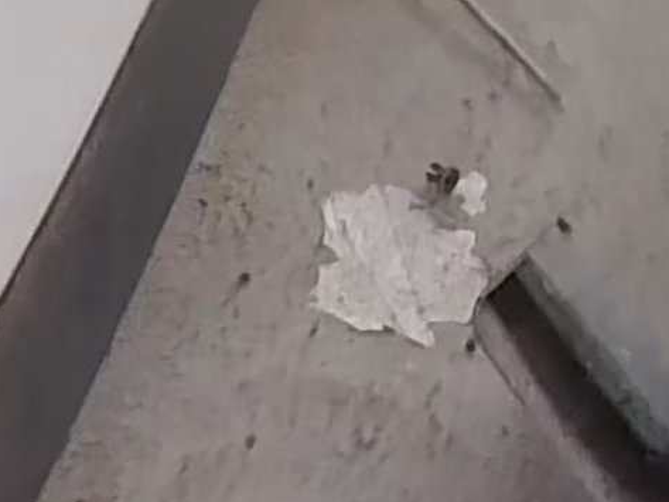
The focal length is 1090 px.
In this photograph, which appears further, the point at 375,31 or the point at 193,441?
the point at 375,31

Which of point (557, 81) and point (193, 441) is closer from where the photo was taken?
point (193, 441)

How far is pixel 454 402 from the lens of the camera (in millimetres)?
626

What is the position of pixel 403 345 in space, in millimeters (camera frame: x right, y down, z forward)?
(40, 55, 639)

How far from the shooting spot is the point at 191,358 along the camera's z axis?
24.67 inches

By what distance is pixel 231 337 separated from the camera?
635mm

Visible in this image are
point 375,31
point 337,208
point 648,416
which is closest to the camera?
point 648,416

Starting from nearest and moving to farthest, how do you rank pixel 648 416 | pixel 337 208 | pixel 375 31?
pixel 648 416 → pixel 337 208 → pixel 375 31

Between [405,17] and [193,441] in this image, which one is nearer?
[193,441]

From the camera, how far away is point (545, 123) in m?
0.71

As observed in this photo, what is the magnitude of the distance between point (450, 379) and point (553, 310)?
3.23 inches

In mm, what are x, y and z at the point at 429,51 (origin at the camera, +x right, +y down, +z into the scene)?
(63, -134, 740)

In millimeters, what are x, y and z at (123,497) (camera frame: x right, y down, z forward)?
(-114, 134, 585)

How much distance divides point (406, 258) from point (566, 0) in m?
0.23

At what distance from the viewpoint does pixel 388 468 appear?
0.61 m

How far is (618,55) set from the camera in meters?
0.73

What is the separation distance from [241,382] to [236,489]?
2.41 inches

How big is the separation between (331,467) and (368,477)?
0.02 m

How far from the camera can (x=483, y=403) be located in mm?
625

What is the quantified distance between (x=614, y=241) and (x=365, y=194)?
0.15 m

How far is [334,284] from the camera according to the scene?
0.65 metres

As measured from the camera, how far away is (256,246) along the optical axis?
0.66 m

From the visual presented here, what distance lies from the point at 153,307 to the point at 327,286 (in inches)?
4.10
